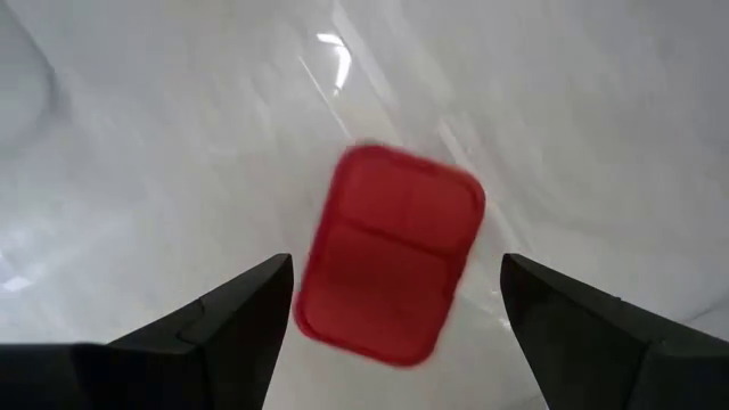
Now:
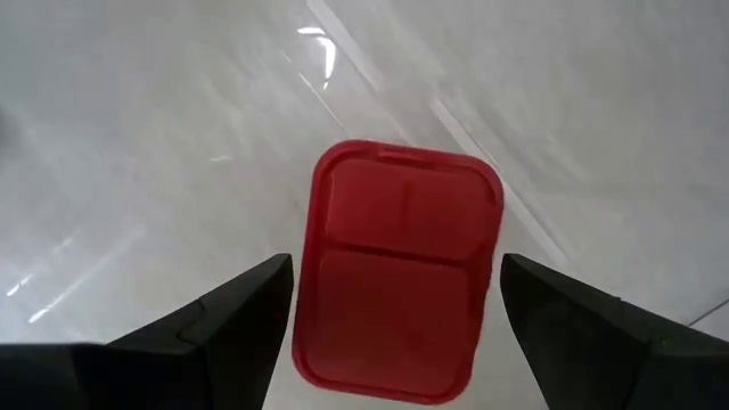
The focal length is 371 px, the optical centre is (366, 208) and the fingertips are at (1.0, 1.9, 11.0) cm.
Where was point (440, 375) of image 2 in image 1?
[412, 343]
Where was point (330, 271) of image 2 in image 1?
[337, 245]
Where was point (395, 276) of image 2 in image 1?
[391, 257]
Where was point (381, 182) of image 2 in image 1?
[387, 181]
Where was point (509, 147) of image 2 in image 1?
[501, 170]
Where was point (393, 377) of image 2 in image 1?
[379, 338]
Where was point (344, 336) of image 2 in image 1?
[343, 301]
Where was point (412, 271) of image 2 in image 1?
[406, 255]
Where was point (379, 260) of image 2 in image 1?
[379, 243]
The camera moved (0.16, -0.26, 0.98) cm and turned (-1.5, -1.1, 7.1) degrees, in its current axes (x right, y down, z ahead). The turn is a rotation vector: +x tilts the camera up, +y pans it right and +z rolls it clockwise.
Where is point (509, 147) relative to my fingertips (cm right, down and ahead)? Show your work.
In image 1: (501, 170)
Lens distortion: small
Without the rotation = (501, 170) rotated by (1.5, 1.1, -7.1) degrees = (503, 143)
Parallax in x = 503 − 509 = -6 px, too small to triangulate
Estimated depth ≈ 16.7 cm
Right of the camera = (x − centre x) × depth / focal length = (509 − 366) × 16.7 / 371 = 6.4 cm
Down from the camera = (y − centre y) × depth / focal length = (147 − 208) × 16.7 / 371 = -2.7 cm
From the fingertips = (right, down, depth) − fingertips = (6.4, -2.7, 16.7) − (1.0, 1.9, 11.0) = (5.4, -4.6, 5.7) cm
Between the fingers? no
